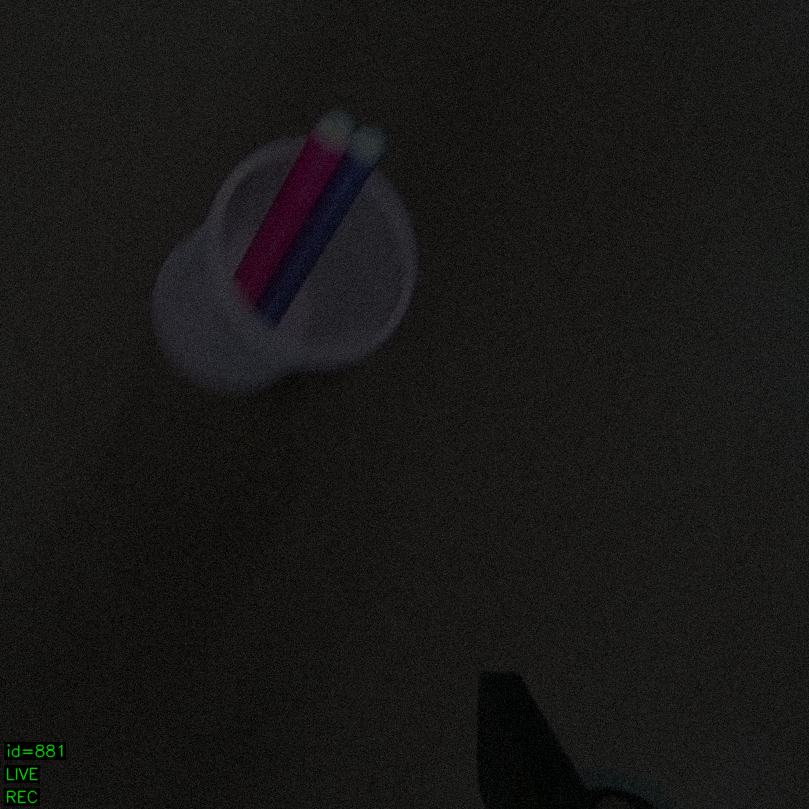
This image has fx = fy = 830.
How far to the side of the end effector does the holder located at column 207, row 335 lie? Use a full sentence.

With respect to the gripper tips, the lateral displacement of the holder located at column 207, row 335 is 2.5cm left.

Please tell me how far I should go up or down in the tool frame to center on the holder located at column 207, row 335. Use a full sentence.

Relative to where the jaws point in the wrist view, the holder located at column 207, row 335 is 6.2cm up.

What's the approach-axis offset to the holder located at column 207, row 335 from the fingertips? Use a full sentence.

Only counting the approach direction, the holder located at column 207, row 335 is forward of the fingertip plane by 20.2cm.

